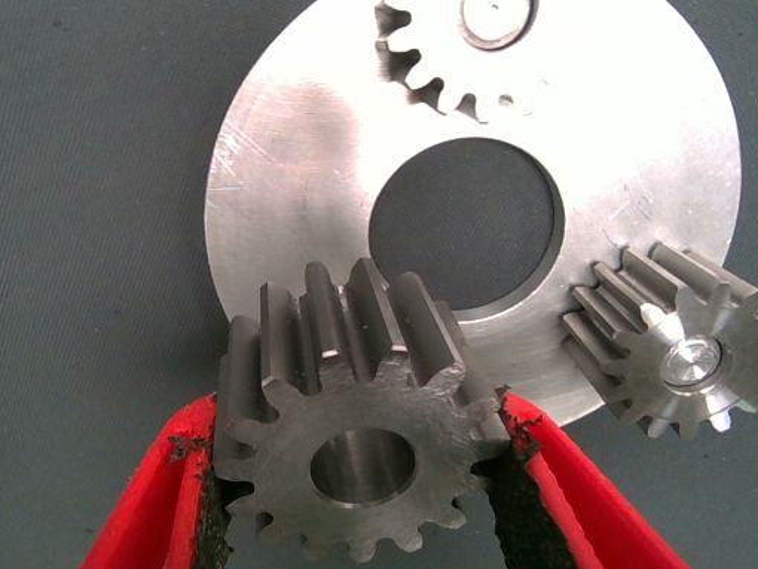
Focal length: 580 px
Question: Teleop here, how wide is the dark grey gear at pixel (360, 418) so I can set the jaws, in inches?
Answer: 1.4

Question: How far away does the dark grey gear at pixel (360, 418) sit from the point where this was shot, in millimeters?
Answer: 77

